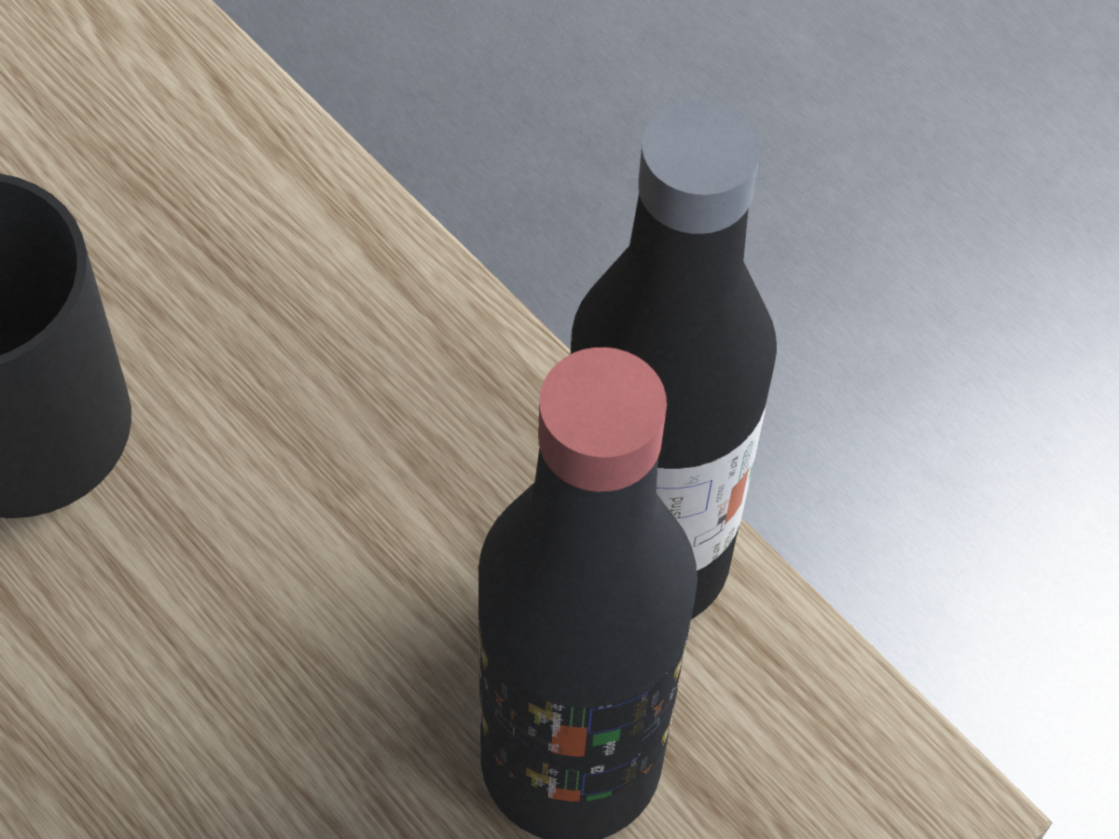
the bottle at (584,609) to the spot at pixel (723,192) straight line (m) = 0.113
the bottle at (584,609) depth from viewpoint (m) = 0.553
the spot at pixel (573,520) distance from lens (m) = 0.526
the spot at pixel (723,192) depth (m) = 0.534
farther object (the spot at pixel (5,160) | the spot at pixel (560,683)) = spot at pixel (5,160)
